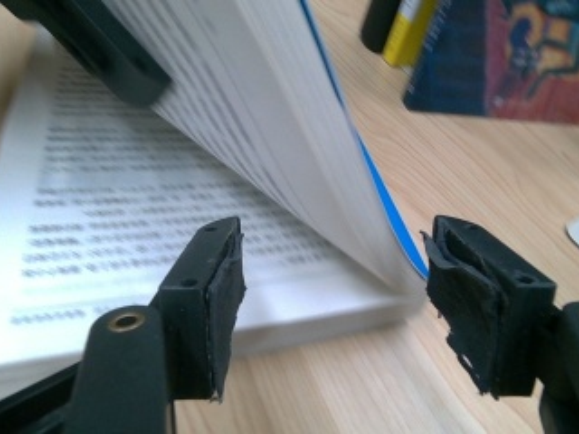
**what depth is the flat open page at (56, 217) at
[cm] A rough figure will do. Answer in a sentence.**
It's roughly 16cm from the lens.

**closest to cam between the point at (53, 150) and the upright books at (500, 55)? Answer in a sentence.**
Pretty sure it's the point at (53, 150).

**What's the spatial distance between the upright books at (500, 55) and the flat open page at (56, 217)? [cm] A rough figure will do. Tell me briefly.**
About 29cm.

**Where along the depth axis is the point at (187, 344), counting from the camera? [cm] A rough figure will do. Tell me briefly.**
7cm.

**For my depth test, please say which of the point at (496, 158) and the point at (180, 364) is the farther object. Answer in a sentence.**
The more distant is the point at (496, 158).

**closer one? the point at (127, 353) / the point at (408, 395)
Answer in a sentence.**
The point at (127, 353) is closest.

